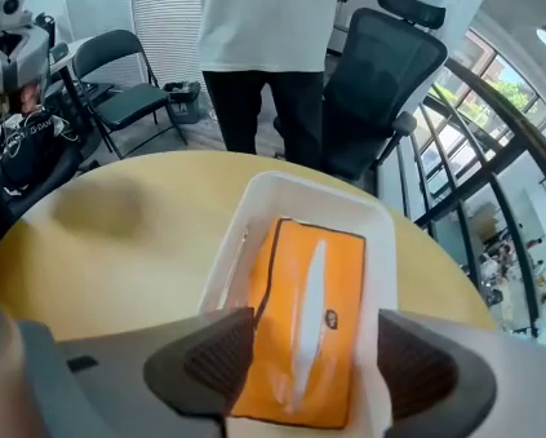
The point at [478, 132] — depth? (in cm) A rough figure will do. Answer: 231 centimetres
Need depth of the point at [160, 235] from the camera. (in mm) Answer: 216 millimetres
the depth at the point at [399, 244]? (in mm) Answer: 236 millimetres
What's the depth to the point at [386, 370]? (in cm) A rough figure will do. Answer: 8 centimetres
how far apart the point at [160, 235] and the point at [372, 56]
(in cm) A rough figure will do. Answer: 103 centimetres
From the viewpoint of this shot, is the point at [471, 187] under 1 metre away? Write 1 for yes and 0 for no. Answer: 1
